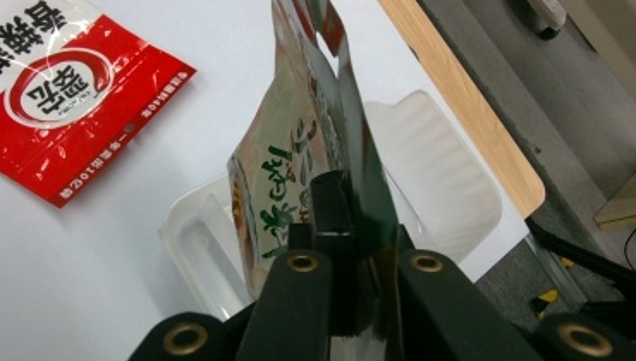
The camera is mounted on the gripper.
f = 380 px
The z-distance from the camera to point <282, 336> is 2.1in.
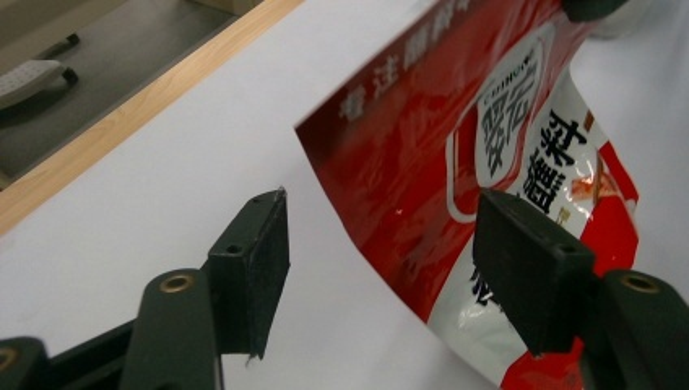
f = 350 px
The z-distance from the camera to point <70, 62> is 63.2in.
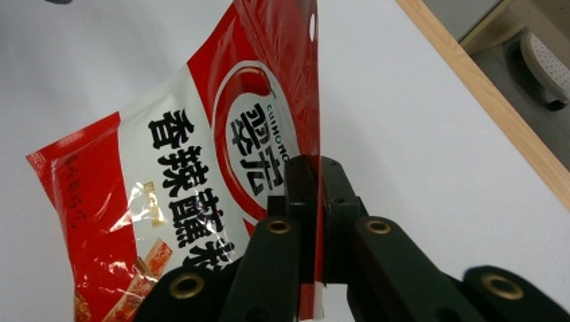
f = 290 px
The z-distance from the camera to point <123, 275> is 6.3in.
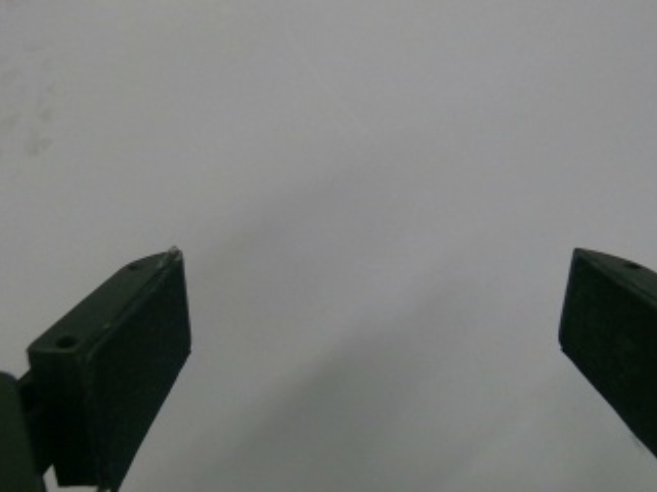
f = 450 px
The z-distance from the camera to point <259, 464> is 5.1in.
